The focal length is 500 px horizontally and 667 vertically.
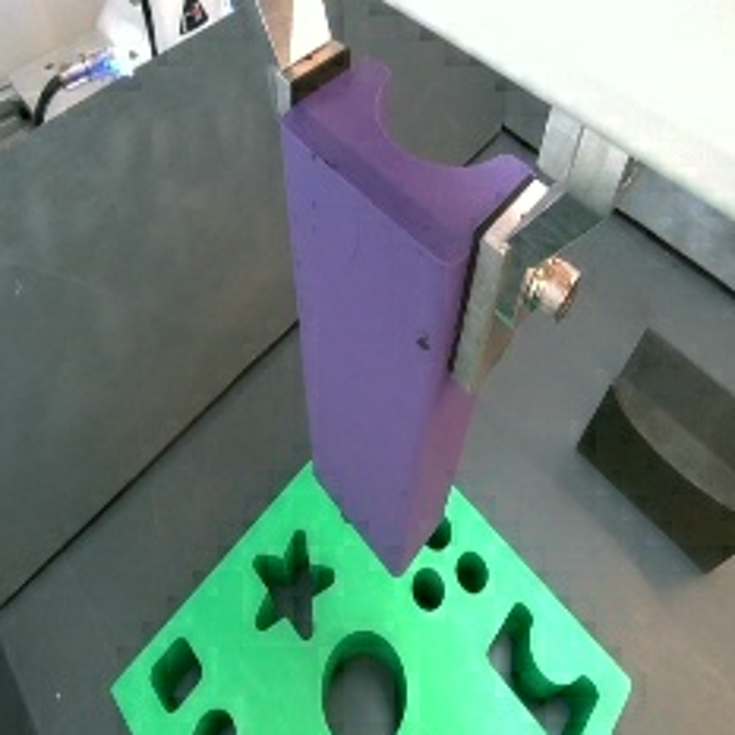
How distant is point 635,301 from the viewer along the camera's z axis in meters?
0.514

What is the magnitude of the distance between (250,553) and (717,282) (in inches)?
20.38

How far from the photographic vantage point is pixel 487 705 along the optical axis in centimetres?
30.1

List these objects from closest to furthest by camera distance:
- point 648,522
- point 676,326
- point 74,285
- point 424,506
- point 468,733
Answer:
point 424,506 < point 468,733 < point 74,285 < point 648,522 < point 676,326

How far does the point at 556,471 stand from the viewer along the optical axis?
1.399 feet

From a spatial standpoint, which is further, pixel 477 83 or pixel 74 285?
pixel 477 83

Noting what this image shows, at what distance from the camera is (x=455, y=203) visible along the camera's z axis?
0.124m

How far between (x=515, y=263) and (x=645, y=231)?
0.534 metres

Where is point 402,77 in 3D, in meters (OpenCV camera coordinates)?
(0.035, -0.222, 0.503)

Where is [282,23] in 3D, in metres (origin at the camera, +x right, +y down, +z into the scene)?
(-0.023, -0.071, 0.135)

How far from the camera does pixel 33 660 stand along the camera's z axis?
352 millimetres

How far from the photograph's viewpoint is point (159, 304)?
41.2cm

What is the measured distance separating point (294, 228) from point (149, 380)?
0.992 ft

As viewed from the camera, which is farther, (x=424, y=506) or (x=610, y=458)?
(x=610, y=458)

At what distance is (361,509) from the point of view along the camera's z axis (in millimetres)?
228

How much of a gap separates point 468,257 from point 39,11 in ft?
2.678

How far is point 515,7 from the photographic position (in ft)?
0.238
